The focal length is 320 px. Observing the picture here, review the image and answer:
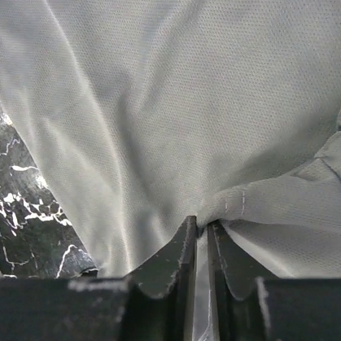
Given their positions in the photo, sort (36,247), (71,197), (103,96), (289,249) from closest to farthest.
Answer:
(289,249) < (103,96) < (71,197) < (36,247)

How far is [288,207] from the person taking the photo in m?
0.135

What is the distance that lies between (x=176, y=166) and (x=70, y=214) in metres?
0.099

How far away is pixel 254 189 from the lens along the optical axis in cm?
13.8

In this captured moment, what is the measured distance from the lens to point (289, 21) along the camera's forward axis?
5.26 inches

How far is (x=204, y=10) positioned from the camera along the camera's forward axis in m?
0.152

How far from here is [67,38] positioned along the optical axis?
201 mm

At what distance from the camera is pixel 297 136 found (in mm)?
144

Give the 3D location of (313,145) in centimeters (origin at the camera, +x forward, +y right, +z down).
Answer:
(14.2, 6.6, -1.2)

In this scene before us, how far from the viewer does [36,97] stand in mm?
230

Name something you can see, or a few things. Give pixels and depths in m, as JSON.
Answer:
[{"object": "grey t-shirt", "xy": [185, 106], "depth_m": 0.172}]

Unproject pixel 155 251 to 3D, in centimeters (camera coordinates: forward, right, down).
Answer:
(10.1, -0.5, 2.6)

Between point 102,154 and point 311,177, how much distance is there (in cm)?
13.3

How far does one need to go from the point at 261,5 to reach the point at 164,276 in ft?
0.398

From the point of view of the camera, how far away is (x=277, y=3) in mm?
134

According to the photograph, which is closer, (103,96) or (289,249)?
(289,249)

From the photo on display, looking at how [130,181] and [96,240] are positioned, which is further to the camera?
[96,240]

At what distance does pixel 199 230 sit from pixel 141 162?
67 mm
